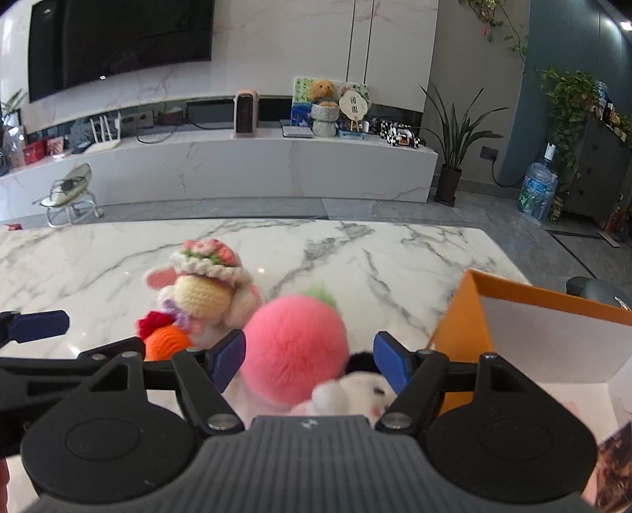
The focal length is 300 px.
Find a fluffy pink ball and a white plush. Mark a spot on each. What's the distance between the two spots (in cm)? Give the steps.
Fluffy pink ball: at (297, 348), depth ≈ 17.6 cm
White plush: at (367, 394), depth ≈ 15.0 cm
Gap in the image plane ≈ 4.4 cm
Depth gap = 17.6 − 15.0 = 2.6 cm
Distance = √(gap in the image plane² + depth gap²) = √(4.4² + 2.6²) = 5.1 cm
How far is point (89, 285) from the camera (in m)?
0.29
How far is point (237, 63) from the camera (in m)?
1.21
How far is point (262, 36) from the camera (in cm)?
113.6
